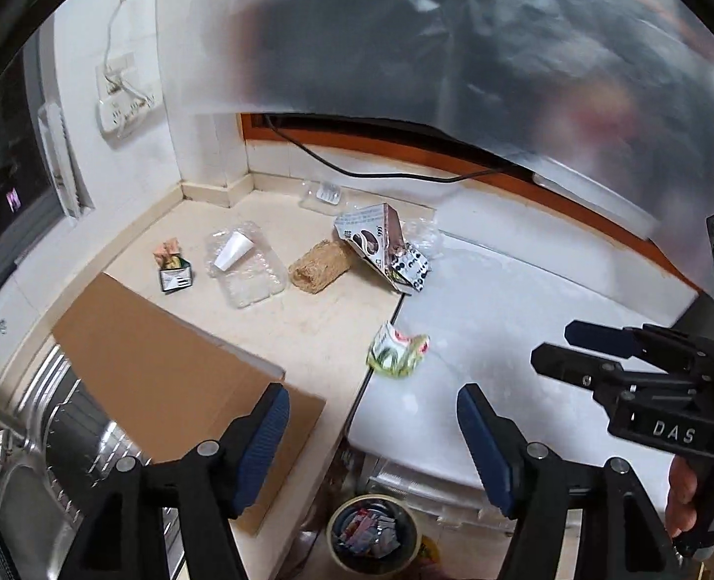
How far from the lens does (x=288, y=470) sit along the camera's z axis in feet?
0.836

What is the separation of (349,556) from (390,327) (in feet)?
2.435

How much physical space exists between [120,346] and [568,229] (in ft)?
2.383

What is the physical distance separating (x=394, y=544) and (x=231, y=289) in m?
0.818

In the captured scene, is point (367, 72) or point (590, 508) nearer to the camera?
point (590, 508)

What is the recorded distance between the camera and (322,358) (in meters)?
0.354

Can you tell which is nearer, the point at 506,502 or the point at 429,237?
the point at 506,502

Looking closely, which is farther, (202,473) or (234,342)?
(234,342)

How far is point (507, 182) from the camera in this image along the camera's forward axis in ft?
1.379

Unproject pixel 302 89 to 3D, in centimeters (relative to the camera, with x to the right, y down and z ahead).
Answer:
(-7.9, -28.7, 36.3)

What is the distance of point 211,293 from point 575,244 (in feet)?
1.971

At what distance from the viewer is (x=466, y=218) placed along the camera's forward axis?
0.500 m

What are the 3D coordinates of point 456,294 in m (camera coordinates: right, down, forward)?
(0.146, 0.005, 0.436)

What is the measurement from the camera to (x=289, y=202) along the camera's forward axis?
23.46 inches

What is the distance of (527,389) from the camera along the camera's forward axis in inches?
12.95

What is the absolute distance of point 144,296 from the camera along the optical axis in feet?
1.356

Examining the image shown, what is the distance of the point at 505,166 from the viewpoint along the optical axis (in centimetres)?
41.6

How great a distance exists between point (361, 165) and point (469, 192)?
192 millimetres

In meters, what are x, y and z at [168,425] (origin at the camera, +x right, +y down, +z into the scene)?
(-0.216, 0.148, 0.272)

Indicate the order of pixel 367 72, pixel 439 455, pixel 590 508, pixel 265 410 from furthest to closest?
pixel 367 72 → pixel 439 455 → pixel 265 410 → pixel 590 508

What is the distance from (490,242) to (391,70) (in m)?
0.338

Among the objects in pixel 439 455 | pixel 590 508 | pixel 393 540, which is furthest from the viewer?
pixel 393 540

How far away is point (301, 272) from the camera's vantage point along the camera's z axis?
40.3cm
